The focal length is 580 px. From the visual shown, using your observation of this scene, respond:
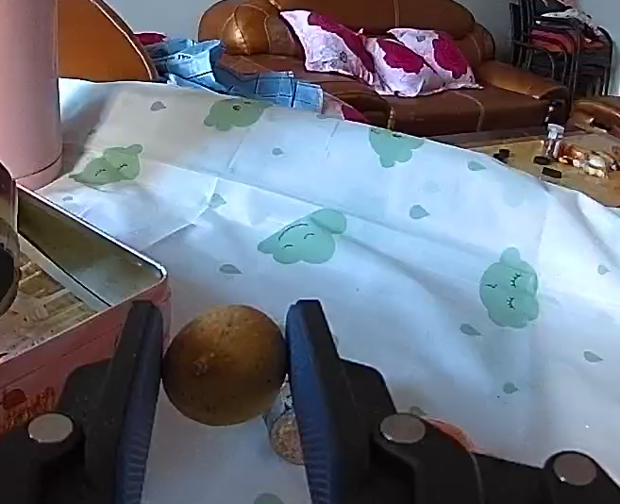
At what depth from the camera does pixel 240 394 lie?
0.376 ft

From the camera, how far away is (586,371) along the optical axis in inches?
12.30

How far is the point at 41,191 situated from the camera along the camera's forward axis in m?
0.407

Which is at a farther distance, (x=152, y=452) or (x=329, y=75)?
(x=329, y=75)

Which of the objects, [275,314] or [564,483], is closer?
[564,483]

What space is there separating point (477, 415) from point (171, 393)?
0.196 m

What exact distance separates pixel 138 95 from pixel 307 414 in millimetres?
444

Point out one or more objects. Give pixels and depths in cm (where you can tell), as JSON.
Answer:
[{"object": "round brown fruit", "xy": [223, 364], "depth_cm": 11.3}, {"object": "cloud-patterned tablecloth", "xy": [400, 234], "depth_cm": 40.4}, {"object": "tin", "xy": [60, 357]}]

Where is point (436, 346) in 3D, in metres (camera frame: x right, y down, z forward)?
(0.070, 0.053, 0.314)

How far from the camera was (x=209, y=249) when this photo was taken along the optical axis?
374 mm

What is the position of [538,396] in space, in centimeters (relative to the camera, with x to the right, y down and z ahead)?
(12.2, 7.9, 28.4)

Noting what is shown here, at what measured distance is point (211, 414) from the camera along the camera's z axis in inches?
4.59

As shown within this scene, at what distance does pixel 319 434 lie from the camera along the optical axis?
8.9 centimetres

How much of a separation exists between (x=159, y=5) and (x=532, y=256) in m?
2.546

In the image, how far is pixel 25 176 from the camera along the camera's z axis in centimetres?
39.6

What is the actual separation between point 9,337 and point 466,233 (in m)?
0.299

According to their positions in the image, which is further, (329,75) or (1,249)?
(329,75)

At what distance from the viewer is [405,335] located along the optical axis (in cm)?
32.1
